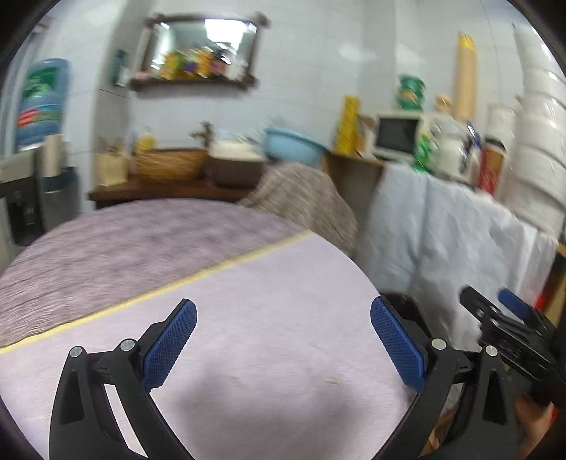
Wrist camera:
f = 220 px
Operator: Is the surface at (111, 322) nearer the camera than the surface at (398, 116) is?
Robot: Yes
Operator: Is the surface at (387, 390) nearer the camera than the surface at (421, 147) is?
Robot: Yes
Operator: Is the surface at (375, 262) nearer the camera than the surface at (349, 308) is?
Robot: No
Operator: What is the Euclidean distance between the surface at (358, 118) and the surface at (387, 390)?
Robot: Close to 1318 millimetres.
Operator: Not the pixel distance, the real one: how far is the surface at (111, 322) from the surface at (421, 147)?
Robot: Around 958 millimetres.
